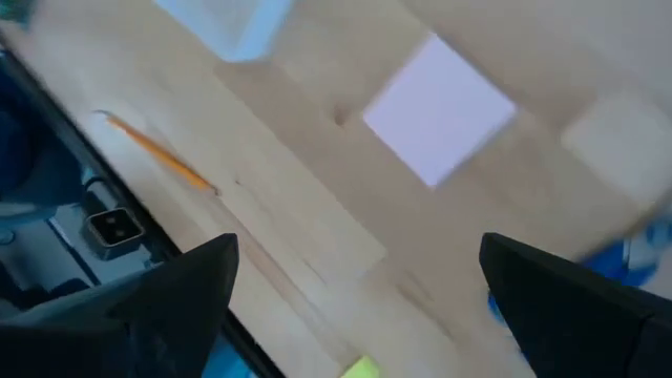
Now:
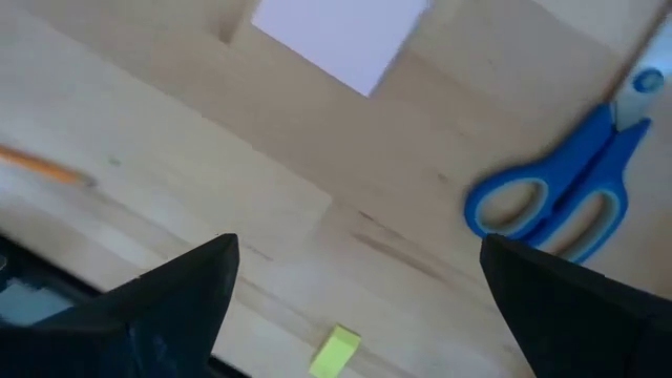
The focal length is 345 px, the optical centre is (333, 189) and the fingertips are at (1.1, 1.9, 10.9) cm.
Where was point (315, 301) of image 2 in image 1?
[354, 328]
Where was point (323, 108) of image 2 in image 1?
[397, 188]
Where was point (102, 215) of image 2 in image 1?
[216, 218]
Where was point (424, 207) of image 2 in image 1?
[457, 282]
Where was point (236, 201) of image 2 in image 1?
[314, 234]
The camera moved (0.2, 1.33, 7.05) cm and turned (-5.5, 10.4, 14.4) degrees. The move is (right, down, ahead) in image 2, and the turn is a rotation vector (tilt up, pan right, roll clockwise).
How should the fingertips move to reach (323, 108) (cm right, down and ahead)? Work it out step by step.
Same point in image 1: (397, 188)
Lens distortion: small
With the camera's turn undone = (397, 188) rotated by (5.5, -10.4, -14.4) degrees = (328, 147)
Disparity in y = 147 - 108 = 39 px
Pixels from centre = 147 - 189 = -42 px
Depth = (focal length · move down - pixels from centre · move ahead) / disparity = (345 · 1.33 - (-42) · 7.05) / 39 = (458.85 - (-296.1)) / 39 = 754.95 / 39 = 19.4 cm
Right of the camera = (x - centre x) · depth / focal length = (323 - 333) · 19.4 / 345 = -0.6 cm
Down from the camera = (y - centre y) · depth / focal length = (108 - 189) · 19.4 / 345 = -4.6 cm
Offset = (right, down, depth) - fingertips = (-0.6, -4.6, 19.4) - (1.1, 1.9, 10.9) = (-1.7, -6.5, 8.5) cm
Between the fingers? no
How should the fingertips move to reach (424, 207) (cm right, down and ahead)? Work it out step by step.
Same point in image 1: (457, 282)
Lens distortion: small
With the camera's turn undone = (457, 282) rotated by (5.5, -10.4, -14.4) degrees = (403, 220)
Disparity in x = 403 - 424 = -21 px
Pixels from centre = 403 - 333 = 70 px
Depth = (focal length · move right - pixels from centre · move ahead) / disparity = (345 · 0.2 - 70 · 7.05) / (-21) = (69 - 493.5) / (-21) = -424.5 / (-21) = 20.2 cm
Right of the camera = (x - centre x) · depth / focal length = (424 - 333) · 20.2 / 345 = 5.3 cm
Down from the camera = (y - centre y) · depth / focal length = (207 - 189) · 20.2 / 345 = 1.1 cm
Offset = (right, down, depth) - fingertips = (5.3, 1.1, 20.2) - (1.1, 1.9, 10.9) = (4.2, -0.8, 9.3) cm
Between the fingers? no
